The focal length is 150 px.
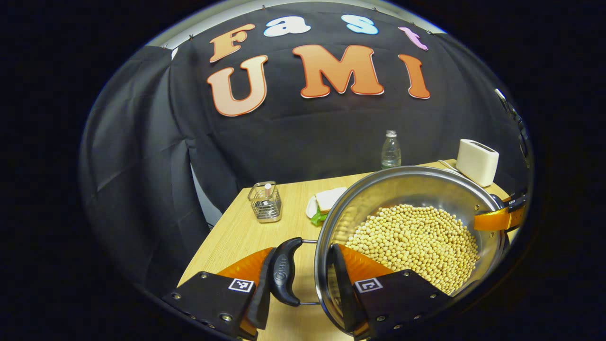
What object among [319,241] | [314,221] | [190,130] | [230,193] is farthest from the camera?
[230,193]

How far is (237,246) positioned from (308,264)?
189 mm

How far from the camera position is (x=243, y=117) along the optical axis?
63.4 centimetres

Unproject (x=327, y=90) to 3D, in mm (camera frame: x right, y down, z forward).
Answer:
(103, -397, 547)

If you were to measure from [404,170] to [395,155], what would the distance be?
23.0cm

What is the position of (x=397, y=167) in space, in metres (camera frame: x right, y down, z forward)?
(0.137, -0.008, 0.187)

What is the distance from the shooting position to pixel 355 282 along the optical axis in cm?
6.2

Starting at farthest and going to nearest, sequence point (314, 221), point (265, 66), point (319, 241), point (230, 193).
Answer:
point (230, 193), point (265, 66), point (314, 221), point (319, 241)

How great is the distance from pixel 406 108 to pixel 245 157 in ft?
2.80

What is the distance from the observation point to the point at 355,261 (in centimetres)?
9.3

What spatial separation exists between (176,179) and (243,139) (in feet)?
1.38

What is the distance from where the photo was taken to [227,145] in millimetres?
713

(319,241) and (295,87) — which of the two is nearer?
(319,241)

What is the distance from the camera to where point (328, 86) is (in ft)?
1.77

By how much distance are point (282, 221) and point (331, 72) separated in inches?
26.55

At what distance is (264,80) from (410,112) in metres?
0.70

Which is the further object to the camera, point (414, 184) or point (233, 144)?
point (233, 144)

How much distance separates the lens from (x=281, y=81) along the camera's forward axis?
0.54m

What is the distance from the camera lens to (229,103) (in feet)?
1.95

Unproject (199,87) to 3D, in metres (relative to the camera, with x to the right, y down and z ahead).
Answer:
(-0.560, -0.524, 0.542)

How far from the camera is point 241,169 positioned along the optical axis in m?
0.78

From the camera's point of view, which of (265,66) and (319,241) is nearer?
(319,241)

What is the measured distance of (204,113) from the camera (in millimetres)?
628
